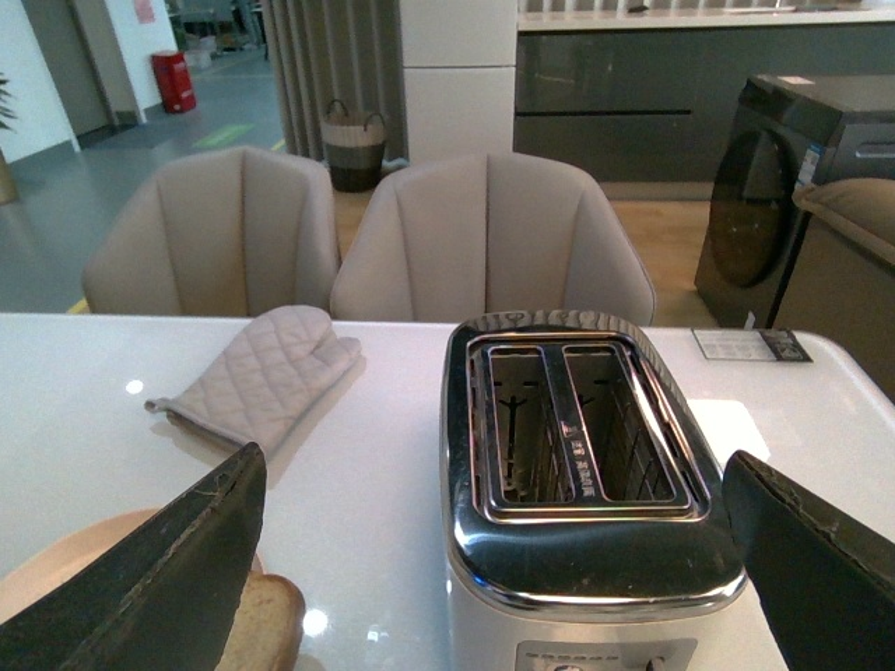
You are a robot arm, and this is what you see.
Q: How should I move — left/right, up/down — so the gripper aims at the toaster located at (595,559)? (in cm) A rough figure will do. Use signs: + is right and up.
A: (6, -14)
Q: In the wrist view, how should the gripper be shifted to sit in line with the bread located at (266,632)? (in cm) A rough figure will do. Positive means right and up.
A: (-13, -27)
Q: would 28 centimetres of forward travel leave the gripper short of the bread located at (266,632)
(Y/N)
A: N
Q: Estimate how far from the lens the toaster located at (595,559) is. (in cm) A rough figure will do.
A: 26
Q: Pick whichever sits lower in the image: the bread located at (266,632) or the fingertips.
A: the bread located at (266,632)
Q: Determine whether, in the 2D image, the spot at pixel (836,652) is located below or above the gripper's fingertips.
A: below
